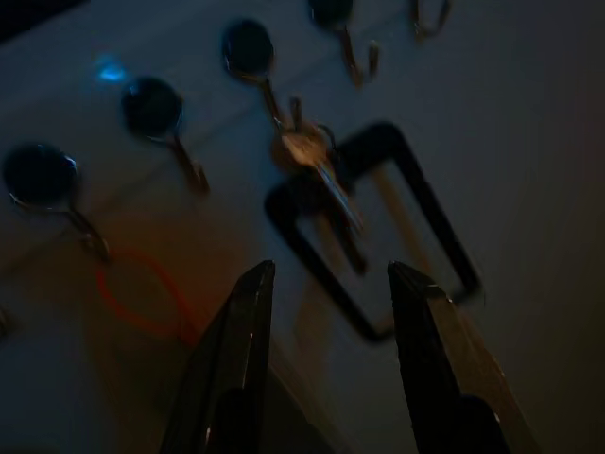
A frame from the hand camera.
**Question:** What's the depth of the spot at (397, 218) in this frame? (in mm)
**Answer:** 158

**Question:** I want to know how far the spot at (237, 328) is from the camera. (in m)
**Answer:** 0.082

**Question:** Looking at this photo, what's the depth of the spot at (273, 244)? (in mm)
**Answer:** 144

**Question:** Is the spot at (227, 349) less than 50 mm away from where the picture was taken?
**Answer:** No.

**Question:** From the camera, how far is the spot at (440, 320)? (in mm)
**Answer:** 81

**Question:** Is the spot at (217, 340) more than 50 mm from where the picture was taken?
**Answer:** Yes.

